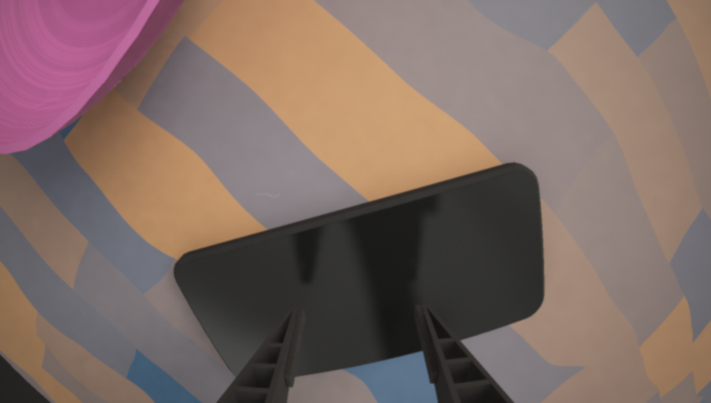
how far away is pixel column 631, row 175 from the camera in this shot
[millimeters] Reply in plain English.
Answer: Measured from the camera, pixel column 631, row 175 is 131 millimeters away.
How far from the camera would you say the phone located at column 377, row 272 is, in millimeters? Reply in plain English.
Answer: Relative to the camera, the phone located at column 377, row 272 sits at a depth of 135 millimeters.
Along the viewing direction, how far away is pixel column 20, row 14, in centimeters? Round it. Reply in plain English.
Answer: Pixel column 20, row 14 appears at a camera distance of 9 centimeters.
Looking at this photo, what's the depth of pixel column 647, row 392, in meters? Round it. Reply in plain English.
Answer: From the lens, pixel column 647, row 392 is about 0.19 meters away.
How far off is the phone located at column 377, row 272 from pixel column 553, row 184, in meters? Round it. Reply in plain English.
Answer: In the real scene, pixel column 553, row 184 and the phone located at column 377, row 272 are separated by 0.08 meters, point to point.
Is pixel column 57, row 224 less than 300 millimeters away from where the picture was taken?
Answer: yep
